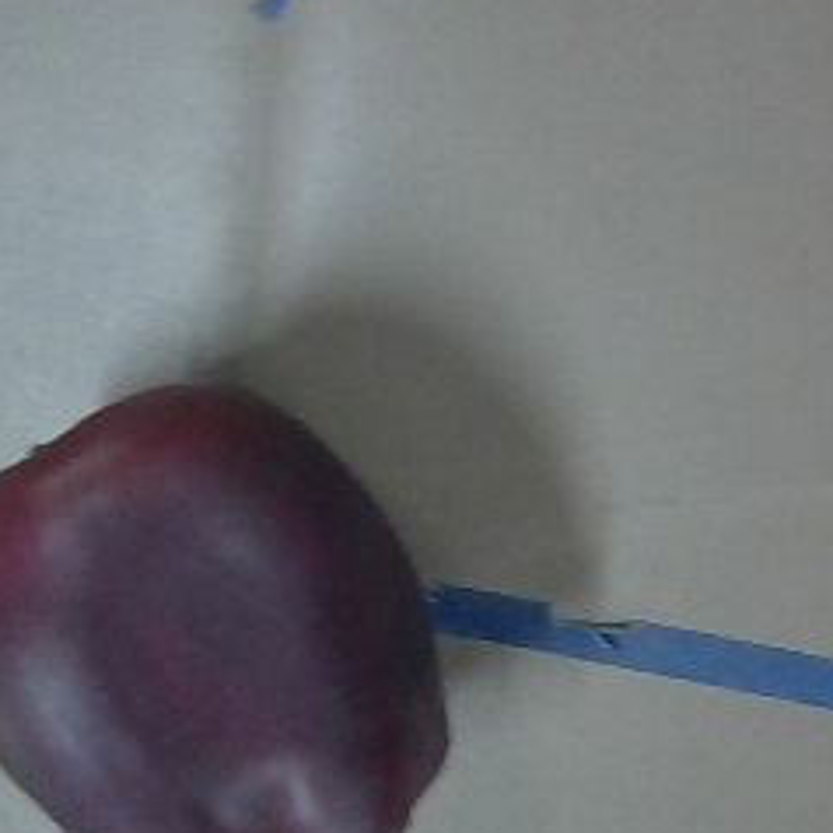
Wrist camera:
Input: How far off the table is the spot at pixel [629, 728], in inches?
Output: 0.0
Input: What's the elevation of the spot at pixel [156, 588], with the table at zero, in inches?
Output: 2.2
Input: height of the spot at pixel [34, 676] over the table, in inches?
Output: 2.4
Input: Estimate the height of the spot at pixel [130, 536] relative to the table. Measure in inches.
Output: 2.1
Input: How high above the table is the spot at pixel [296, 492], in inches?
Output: 1.7
